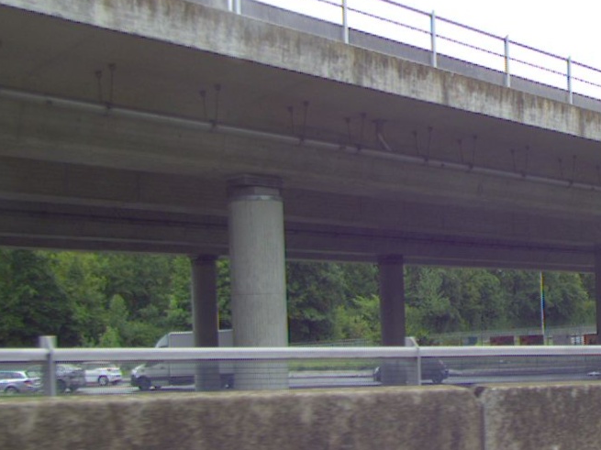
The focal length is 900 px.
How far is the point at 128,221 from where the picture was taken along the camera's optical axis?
32.9m

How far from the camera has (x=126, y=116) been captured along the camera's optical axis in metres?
16.4

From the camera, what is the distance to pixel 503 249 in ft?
155

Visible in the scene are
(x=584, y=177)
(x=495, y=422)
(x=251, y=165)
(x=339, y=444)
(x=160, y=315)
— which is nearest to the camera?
(x=339, y=444)

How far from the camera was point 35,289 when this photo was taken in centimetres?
7337

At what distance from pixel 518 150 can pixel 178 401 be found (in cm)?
2116

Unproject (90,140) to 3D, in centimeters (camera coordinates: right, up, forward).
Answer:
(-373, 144, 1764)

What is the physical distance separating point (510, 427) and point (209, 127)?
1363 centimetres

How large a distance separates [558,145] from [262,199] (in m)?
8.25

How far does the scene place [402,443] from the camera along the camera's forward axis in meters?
3.91

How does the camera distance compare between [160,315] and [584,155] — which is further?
[160,315]

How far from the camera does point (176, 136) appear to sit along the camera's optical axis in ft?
61.1

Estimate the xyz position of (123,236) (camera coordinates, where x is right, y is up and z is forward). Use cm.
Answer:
(-631, -50, 3479)

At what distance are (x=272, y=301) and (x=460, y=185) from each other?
6.64 metres

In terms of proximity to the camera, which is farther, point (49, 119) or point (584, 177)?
point (584, 177)

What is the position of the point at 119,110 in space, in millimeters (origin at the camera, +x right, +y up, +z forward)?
(-2976, 1830, 16355)

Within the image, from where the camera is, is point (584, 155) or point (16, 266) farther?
point (16, 266)

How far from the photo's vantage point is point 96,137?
1769cm

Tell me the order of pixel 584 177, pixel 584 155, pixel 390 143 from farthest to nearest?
pixel 584 177
pixel 584 155
pixel 390 143

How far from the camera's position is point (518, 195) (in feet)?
82.6

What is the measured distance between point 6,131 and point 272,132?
465 centimetres

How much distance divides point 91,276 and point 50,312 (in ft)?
32.0

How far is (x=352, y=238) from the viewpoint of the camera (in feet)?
135
